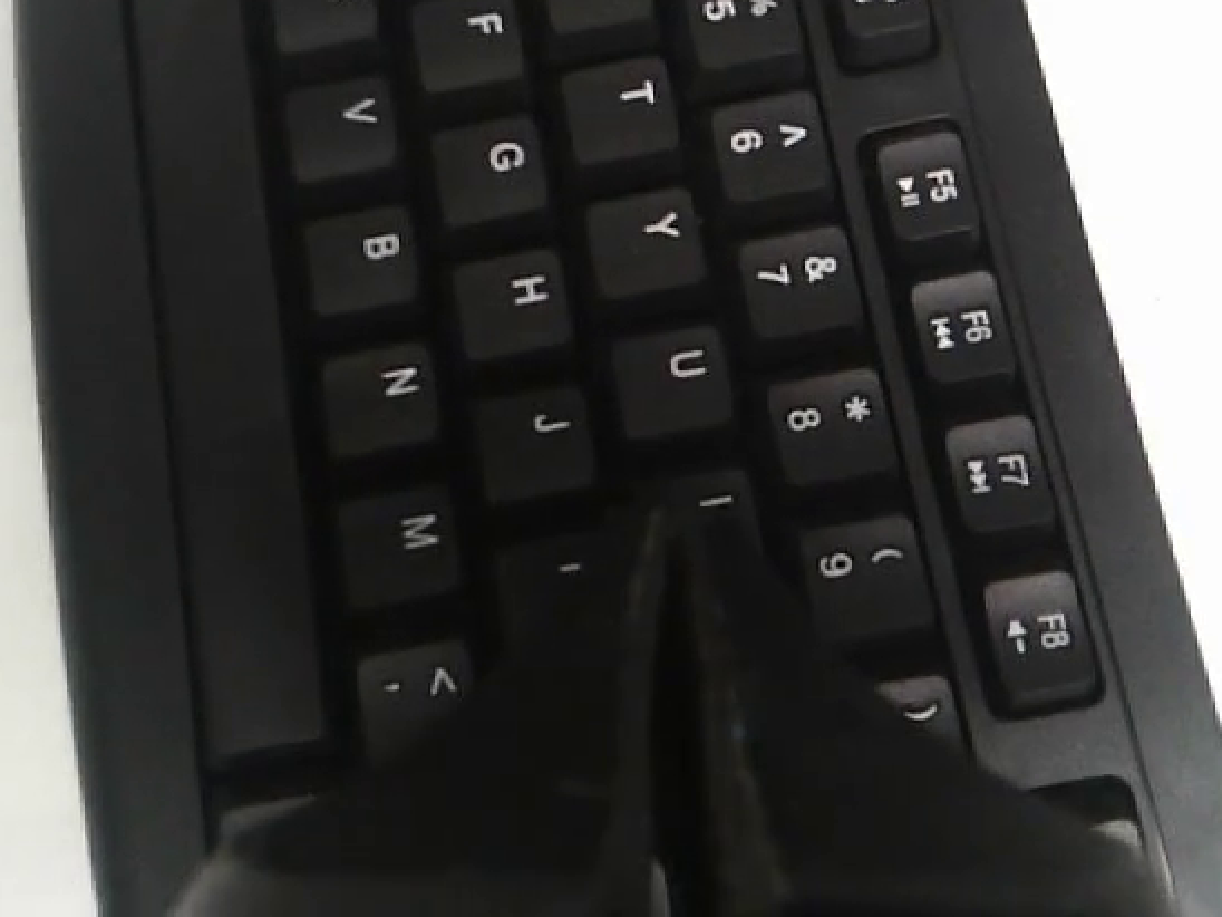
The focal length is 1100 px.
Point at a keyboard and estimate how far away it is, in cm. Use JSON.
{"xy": [462, 181], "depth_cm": 15.0}
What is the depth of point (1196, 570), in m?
0.155
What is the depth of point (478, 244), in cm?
14.9
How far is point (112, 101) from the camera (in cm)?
15.9
